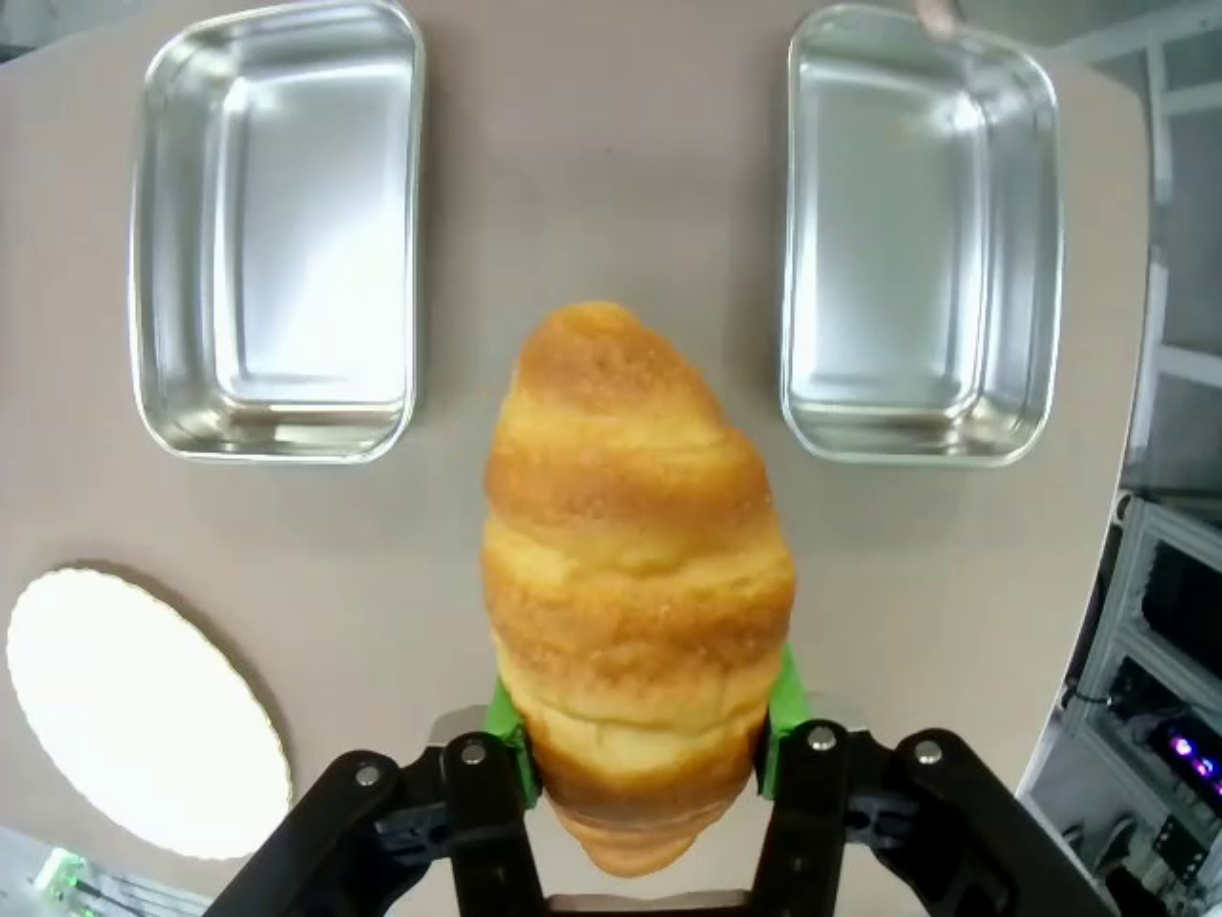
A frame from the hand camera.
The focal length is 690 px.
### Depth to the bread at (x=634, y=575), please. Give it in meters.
Approximately 0.10 m.

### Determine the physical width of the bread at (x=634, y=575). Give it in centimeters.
Approximately 5 cm.

